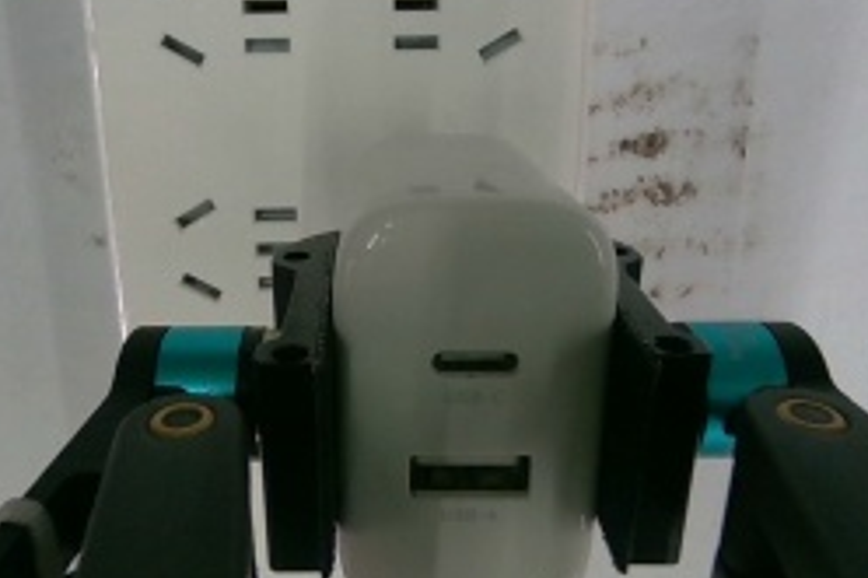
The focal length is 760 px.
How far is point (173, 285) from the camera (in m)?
0.139
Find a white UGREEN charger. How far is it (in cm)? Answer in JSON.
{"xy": [477, 281], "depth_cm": 8.1}
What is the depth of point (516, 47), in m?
0.129
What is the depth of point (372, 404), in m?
0.085
